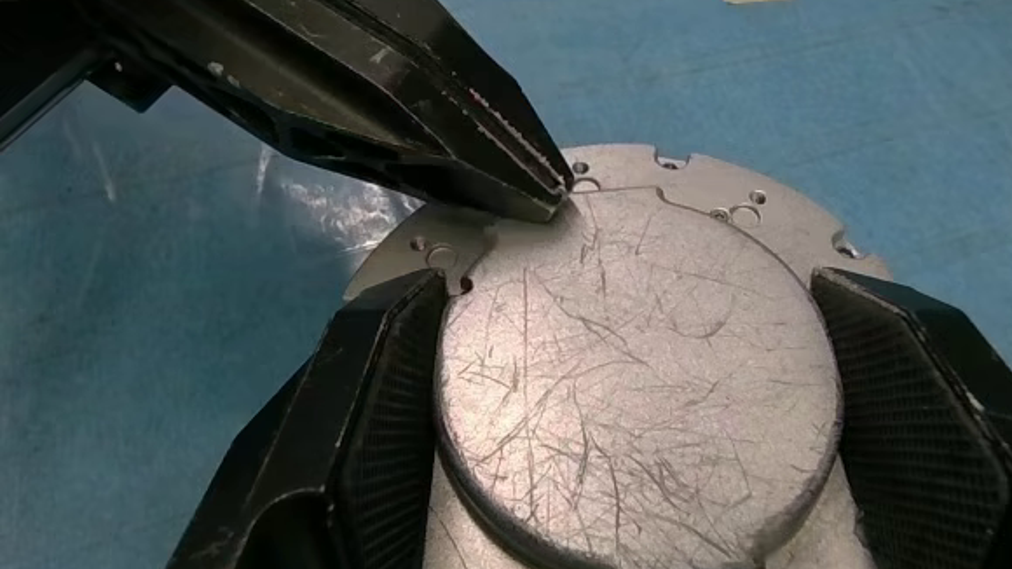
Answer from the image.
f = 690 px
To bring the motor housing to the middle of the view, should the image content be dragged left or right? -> Left.
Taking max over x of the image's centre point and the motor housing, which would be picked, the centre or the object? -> The object.
